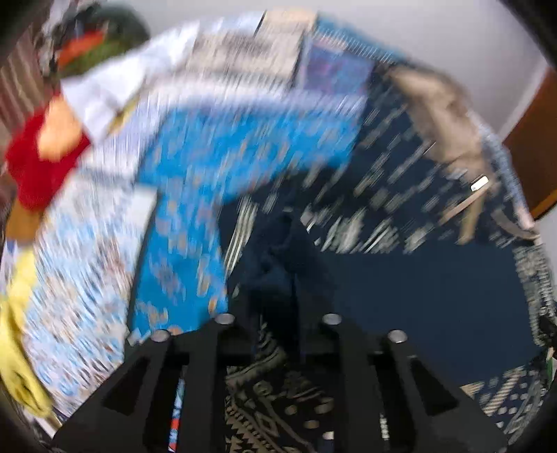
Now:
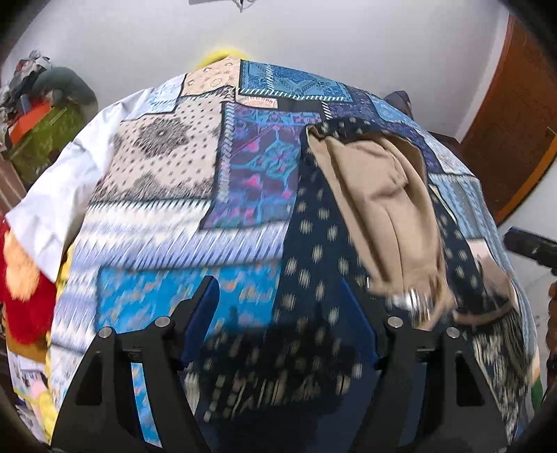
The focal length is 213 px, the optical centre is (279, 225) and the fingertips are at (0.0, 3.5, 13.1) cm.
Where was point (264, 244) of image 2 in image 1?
[343, 108]
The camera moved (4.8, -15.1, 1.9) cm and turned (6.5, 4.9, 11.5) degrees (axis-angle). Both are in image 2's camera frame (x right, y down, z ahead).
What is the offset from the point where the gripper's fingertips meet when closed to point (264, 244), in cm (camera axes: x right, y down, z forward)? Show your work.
Same point in image 1: (343, 108)
Lens distortion: too large to triangulate
Depth by eye ≈ 22.5 cm
Right of the camera = (x − centre x) × depth ÷ focal length = (264 − 279) × 22.5 ÷ 213 = -1.6 cm
Down from the camera = (y − centre y) × depth ÷ focal length = (244 − 225) × 22.5 ÷ 213 = 2.0 cm
Offset = (right, down, depth) − fingertips = (-1.6, 2.0, 22.5) − (0.0, 3.5, 13.1) = (-1.6, -1.5, 9.4) cm
Would closing now pinch that exact spot? no
